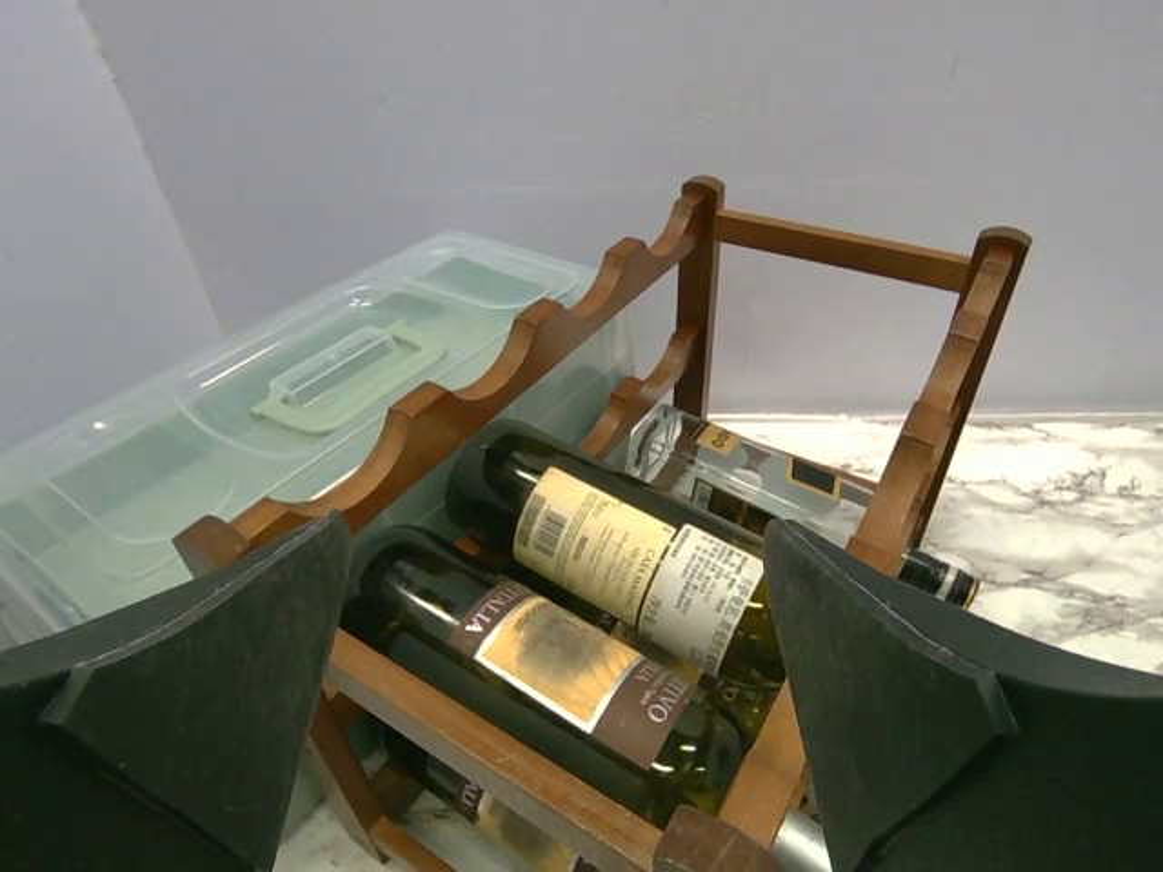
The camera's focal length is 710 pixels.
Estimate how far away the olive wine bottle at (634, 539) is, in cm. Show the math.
Physical size ≈ 6.9 cm
Endpoints: (601, 607), (659, 490)
Size in the image = √((659 - 601)² + (607 - 490)²) = 131 px
Distance from the camera = focal length · physical size / size in the image = 710 · 6.9 / 131 = 37.4 cm
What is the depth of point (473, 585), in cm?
33.5
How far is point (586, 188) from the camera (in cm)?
61.4
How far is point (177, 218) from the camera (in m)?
0.633
